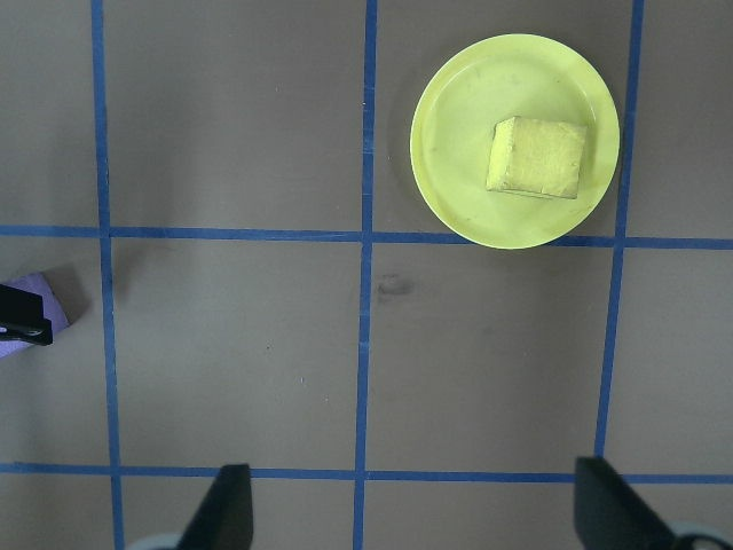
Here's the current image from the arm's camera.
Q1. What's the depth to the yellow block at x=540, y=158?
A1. Estimated at 426 mm.

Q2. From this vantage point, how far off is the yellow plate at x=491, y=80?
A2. 473 mm or so.

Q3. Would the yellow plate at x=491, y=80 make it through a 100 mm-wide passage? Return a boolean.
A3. false

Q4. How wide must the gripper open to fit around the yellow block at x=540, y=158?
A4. I'd put it at 73 mm.

